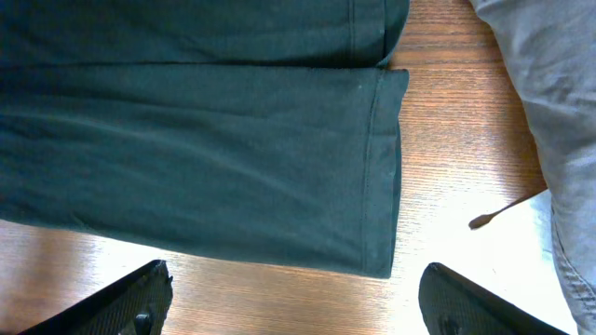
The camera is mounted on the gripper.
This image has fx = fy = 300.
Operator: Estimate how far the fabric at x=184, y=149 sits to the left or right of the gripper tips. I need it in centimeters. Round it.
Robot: Left 10 centimeters.
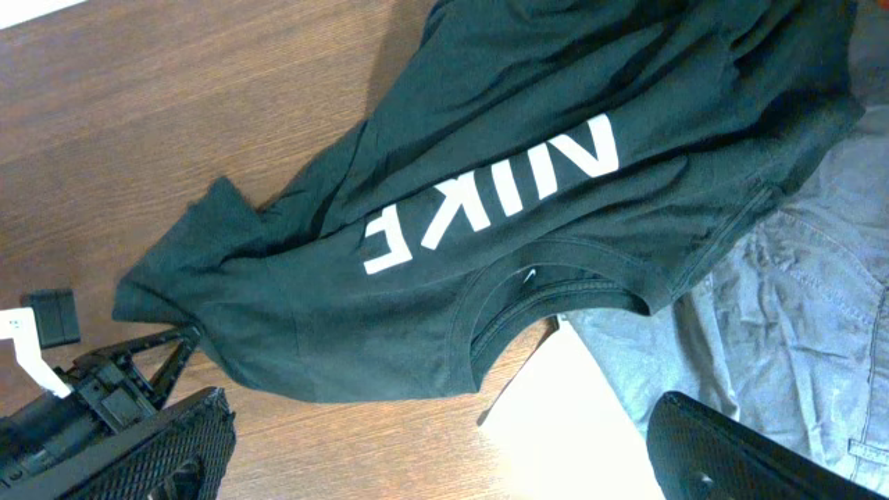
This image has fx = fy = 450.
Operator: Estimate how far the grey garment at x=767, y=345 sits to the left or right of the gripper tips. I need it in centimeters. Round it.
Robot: Right 27 centimeters.
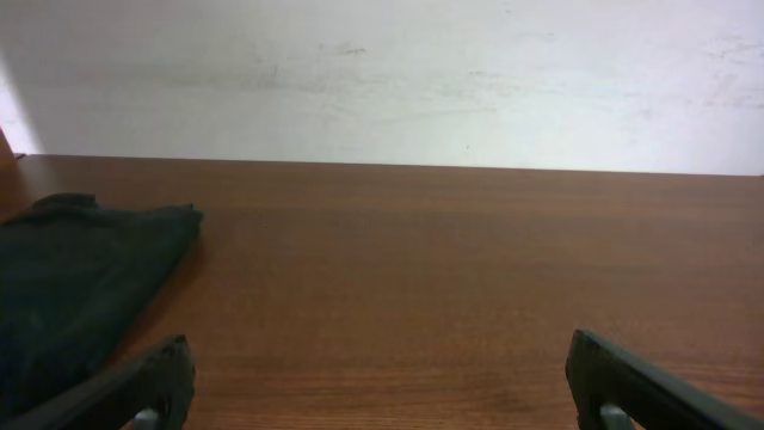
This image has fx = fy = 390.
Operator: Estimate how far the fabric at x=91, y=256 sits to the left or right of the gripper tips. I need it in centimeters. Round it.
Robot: Left 26 centimeters.
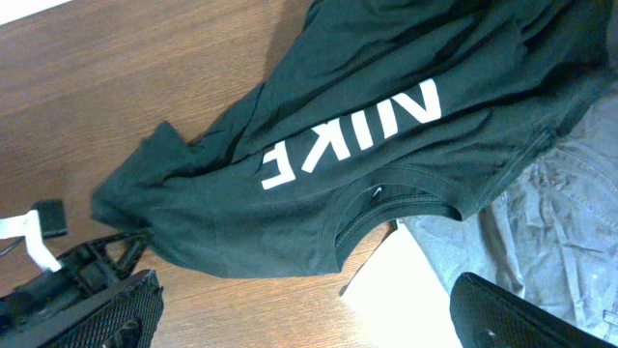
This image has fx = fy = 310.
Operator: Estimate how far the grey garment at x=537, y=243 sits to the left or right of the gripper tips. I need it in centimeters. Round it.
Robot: Right 27 centimeters.
